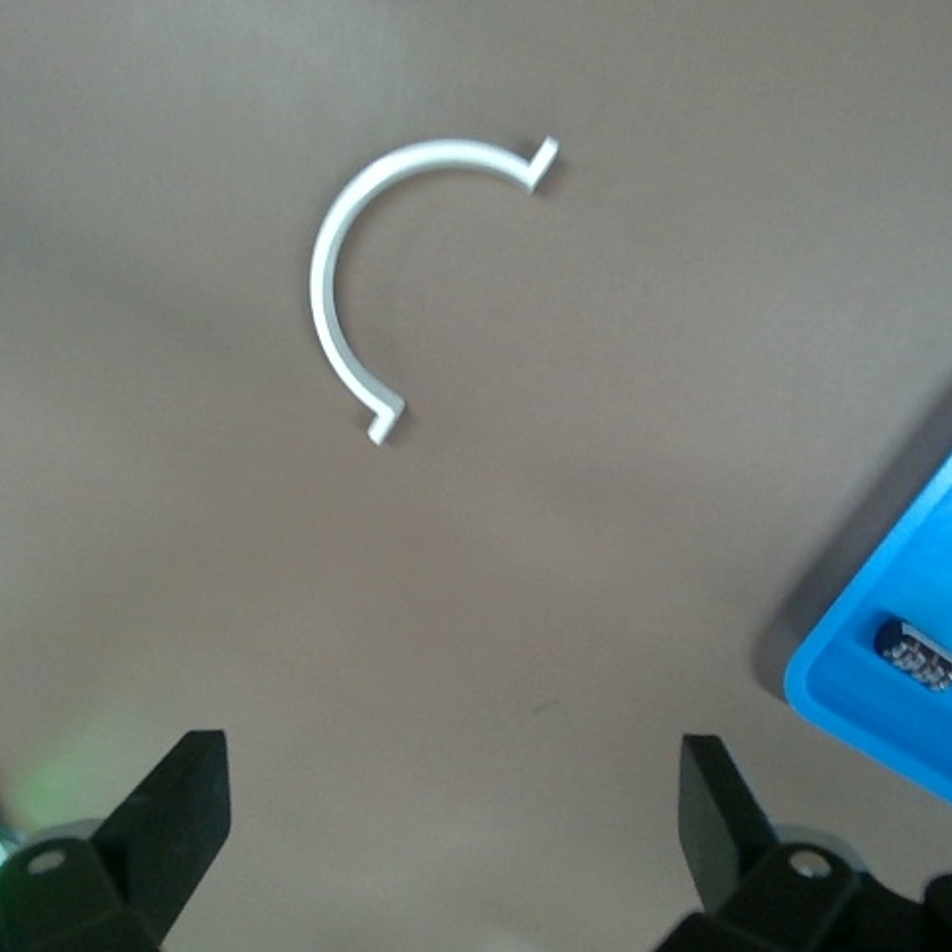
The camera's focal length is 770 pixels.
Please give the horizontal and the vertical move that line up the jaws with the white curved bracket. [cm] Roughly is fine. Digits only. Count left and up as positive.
[+2, +22]
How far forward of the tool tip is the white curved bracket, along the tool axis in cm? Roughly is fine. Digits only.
28
